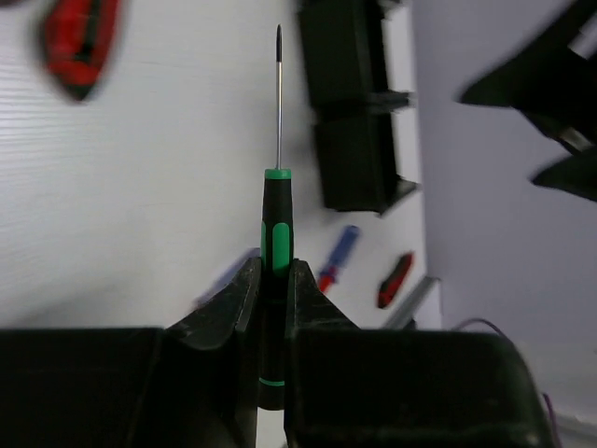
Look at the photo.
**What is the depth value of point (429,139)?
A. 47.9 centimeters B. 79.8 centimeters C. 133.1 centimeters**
B

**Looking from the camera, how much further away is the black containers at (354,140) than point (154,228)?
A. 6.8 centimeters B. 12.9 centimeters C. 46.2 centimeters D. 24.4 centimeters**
B

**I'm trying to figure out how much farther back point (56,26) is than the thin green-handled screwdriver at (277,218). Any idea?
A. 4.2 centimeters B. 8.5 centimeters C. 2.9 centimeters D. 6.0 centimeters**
D

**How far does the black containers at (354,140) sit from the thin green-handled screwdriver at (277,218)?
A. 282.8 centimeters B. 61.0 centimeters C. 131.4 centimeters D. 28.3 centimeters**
D

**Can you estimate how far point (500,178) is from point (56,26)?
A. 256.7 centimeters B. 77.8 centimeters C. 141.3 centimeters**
B

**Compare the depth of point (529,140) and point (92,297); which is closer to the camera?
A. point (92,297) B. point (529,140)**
A

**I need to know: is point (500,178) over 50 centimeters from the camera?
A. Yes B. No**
A

